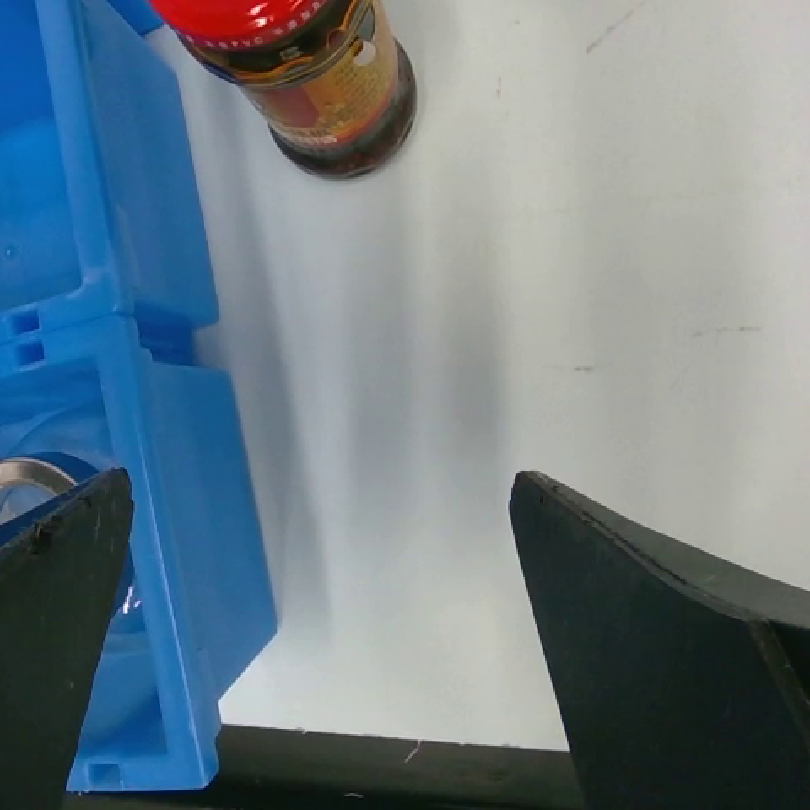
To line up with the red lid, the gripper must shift left.
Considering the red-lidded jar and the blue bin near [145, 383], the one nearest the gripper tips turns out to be the blue bin.
